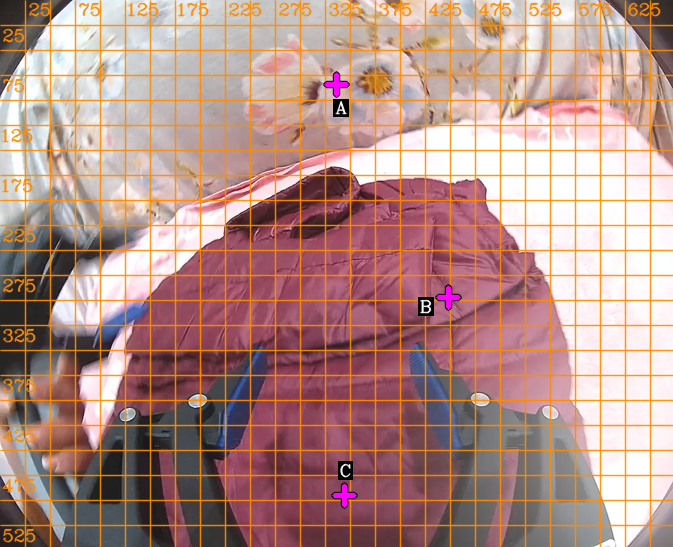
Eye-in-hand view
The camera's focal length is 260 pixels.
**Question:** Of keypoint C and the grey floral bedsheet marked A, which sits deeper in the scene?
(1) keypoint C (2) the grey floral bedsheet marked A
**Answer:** 2

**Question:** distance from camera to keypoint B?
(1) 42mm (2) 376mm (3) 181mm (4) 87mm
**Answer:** 3

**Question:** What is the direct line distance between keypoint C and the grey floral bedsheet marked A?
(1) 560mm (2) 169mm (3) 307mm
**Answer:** 1

